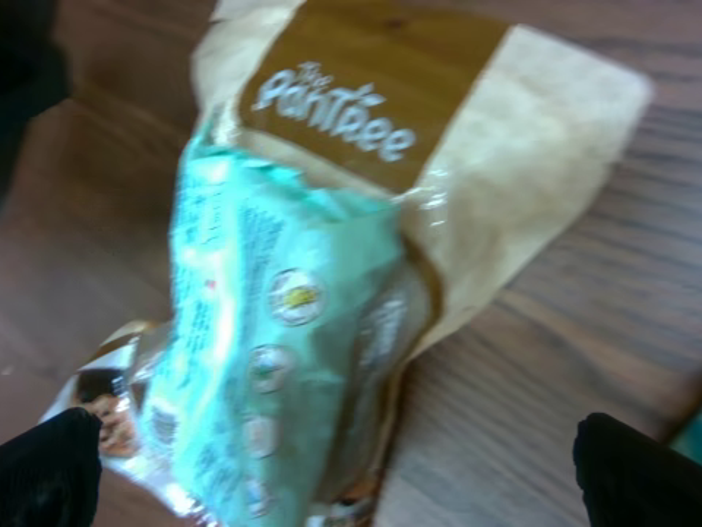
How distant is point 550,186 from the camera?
13.1 cm

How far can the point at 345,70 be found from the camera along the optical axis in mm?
144

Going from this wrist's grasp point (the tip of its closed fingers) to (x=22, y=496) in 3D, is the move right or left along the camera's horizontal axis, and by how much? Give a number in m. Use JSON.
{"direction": "left", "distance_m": 0.051}

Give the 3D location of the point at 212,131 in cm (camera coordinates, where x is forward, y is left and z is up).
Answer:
(16.0, 4.7, 4.5)

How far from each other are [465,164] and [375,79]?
3.8 cm

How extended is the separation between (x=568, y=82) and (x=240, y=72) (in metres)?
0.102

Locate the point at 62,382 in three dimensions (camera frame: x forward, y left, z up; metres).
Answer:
(0.275, 0.169, -0.070)

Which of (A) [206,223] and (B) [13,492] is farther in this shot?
(A) [206,223]

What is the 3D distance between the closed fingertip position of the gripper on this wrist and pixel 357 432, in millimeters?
55

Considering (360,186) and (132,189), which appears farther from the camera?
(132,189)

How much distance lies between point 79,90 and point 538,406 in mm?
281

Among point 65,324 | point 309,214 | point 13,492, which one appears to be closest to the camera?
point 13,492

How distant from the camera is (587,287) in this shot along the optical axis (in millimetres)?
149

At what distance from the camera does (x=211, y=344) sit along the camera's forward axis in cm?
13.3

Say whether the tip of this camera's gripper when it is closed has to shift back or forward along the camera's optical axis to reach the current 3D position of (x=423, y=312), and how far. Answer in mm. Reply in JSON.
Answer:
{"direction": "forward", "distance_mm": 44}

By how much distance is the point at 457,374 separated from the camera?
0.554 ft

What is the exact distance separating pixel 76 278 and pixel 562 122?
25.8cm

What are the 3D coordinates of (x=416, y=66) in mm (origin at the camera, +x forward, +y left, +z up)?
(140, -19, 58)

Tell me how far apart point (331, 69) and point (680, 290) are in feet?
0.404

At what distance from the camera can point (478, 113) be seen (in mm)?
132

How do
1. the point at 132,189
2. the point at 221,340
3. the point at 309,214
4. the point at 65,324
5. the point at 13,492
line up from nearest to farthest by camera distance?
the point at 13,492 < the point at 309,214 < the point at 221,340 < the point at 132,189 < the point at 65,324

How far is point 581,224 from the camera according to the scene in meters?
0.150

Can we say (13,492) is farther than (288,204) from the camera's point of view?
No

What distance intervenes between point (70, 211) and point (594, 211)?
10.48 inches

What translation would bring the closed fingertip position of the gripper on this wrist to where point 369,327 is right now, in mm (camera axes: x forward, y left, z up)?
(40, -6, 16)

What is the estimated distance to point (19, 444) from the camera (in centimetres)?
7.5

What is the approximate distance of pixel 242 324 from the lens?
119 millimetres
